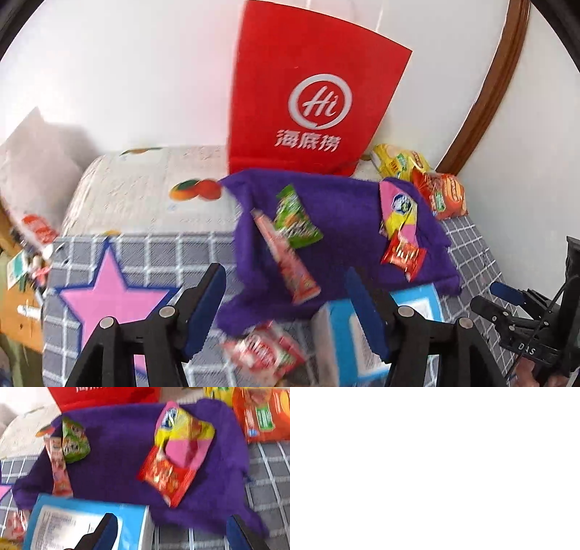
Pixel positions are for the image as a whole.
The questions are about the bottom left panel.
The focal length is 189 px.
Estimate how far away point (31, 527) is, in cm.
17.8
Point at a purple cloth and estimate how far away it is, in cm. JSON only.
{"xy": [119, 459], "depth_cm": 30.0}
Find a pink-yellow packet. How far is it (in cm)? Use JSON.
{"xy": [183, 434], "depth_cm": 25.3}
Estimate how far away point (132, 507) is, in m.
0.189
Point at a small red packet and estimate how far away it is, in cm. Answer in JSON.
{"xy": [165, 477], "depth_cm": 24.2}
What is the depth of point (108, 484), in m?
0.272
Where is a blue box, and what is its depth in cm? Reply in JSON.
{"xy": [133, 537], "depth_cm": 16.9}
